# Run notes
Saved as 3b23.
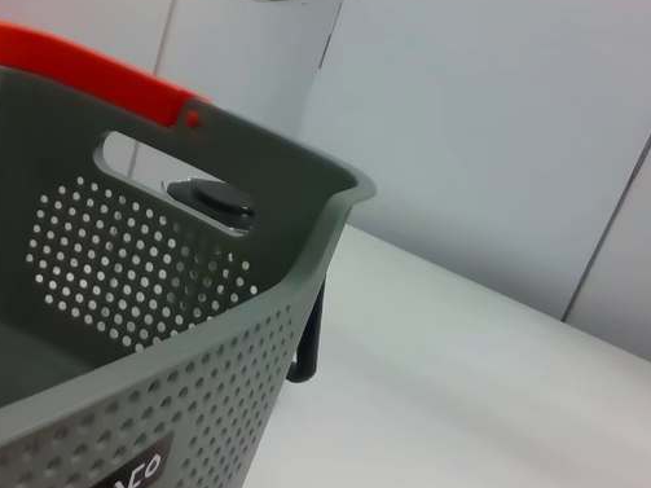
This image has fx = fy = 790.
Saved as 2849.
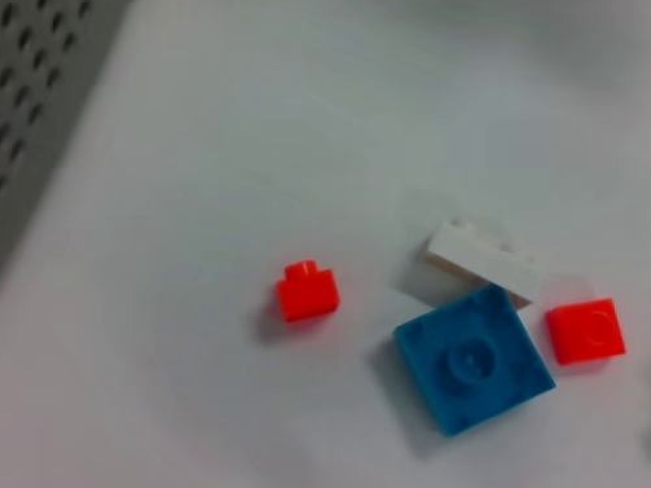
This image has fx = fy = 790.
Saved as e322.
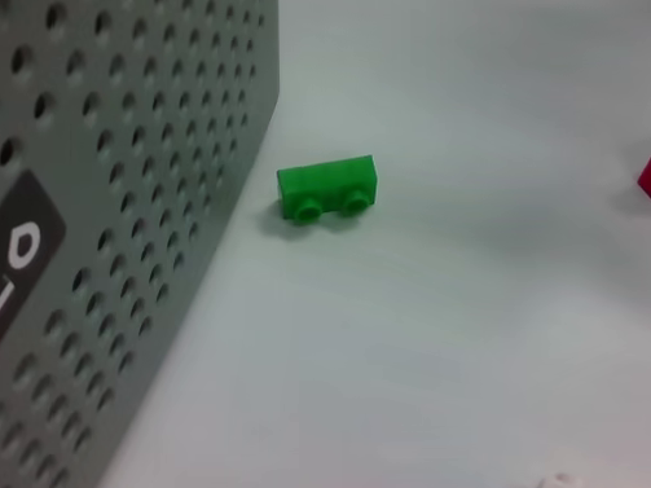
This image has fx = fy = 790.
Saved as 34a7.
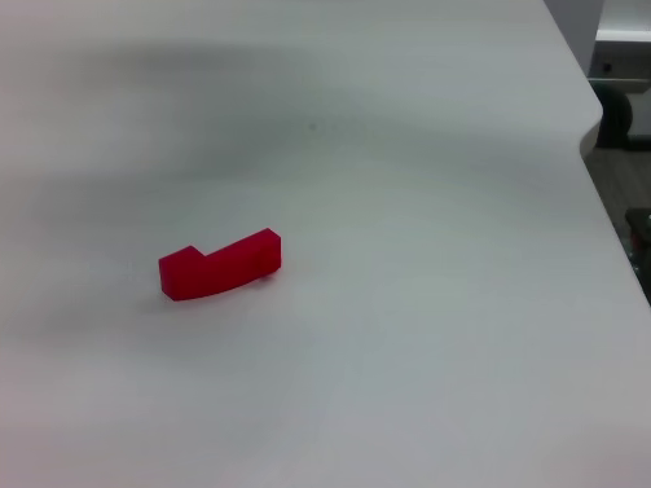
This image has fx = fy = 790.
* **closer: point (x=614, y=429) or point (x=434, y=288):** point (x=614, y=429)
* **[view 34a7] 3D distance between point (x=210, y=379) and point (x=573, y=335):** 13 cm
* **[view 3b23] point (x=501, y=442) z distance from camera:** 60 cm
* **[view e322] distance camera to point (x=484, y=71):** 30 cm
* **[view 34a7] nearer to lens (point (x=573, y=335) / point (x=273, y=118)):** point (x=573, y=335)
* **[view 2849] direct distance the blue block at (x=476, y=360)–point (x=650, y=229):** 7 cm
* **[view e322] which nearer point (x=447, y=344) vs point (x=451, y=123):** point (x=447, y=344)
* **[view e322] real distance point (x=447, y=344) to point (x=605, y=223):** 7 cm
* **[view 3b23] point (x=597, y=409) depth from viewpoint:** 72 cm
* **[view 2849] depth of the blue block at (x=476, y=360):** 21 cm
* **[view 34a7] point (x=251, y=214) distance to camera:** 36 cm
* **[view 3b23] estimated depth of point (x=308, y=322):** 53 cm
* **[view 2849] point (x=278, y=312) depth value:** 22 cm
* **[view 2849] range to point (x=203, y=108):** 24 cm
